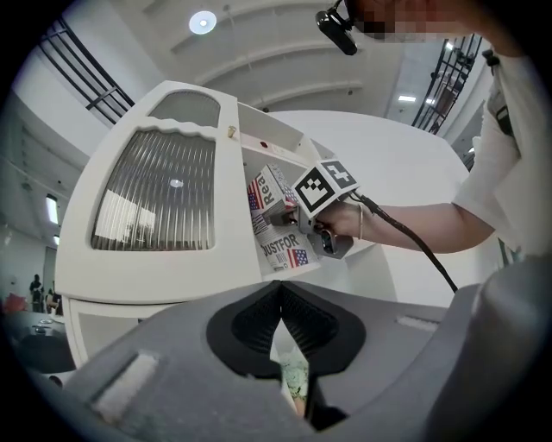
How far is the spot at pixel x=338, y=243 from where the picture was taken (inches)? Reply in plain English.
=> Depth: 9.1 inches.
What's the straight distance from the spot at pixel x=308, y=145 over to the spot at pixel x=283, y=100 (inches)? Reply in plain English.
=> Approximately 163.0 inches.
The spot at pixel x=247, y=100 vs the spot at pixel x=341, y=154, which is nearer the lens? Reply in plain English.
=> The spot at pixel x=341, y=154 is in front.
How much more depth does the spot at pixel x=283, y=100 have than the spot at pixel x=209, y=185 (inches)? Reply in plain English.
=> by 116.7 inches
